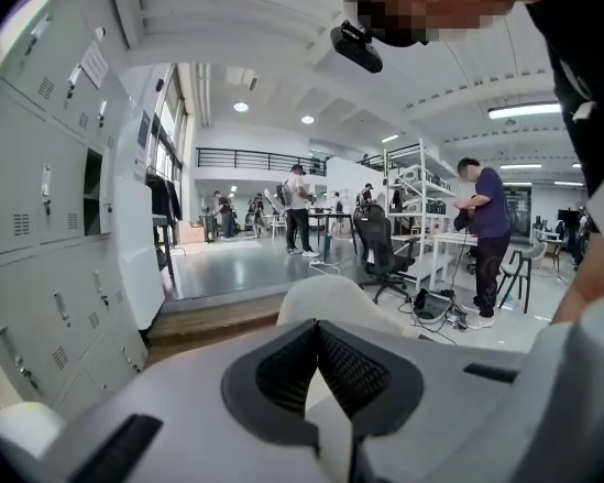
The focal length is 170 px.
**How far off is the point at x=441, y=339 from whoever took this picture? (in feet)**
around 3.3 ft

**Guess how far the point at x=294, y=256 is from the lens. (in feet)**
around 9.2 ft

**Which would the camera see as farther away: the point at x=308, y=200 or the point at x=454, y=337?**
the point at x=308, y=200

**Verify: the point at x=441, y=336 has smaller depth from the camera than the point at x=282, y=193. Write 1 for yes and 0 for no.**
1

